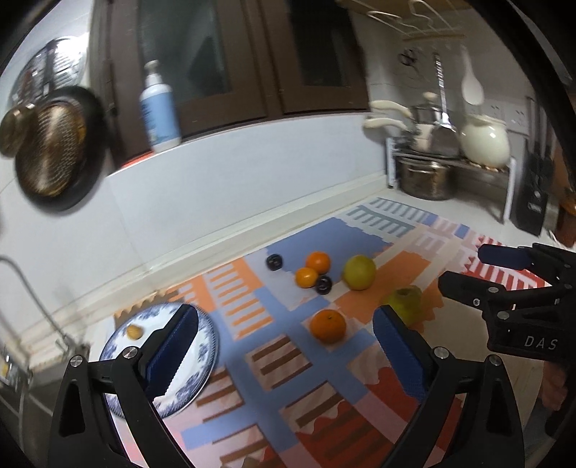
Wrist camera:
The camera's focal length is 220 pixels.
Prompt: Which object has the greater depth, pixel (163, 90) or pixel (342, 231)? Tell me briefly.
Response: Pixel (342, 231) sits farther back.

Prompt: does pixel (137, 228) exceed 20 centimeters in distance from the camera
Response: yes

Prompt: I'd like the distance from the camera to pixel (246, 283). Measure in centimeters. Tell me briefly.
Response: Looks like 36.9 centimeters.

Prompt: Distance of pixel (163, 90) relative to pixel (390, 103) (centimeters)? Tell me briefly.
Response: Roughly 53.2 centimeters.

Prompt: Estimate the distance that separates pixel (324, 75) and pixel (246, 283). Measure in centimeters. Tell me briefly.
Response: roughly 58.7 centimeters

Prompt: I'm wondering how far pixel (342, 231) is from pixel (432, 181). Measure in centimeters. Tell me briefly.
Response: Approximately 32.2 centimeters.

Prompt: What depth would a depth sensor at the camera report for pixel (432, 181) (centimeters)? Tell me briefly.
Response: Maybe 49.6 centimeters.

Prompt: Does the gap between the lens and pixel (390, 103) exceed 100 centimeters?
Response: no

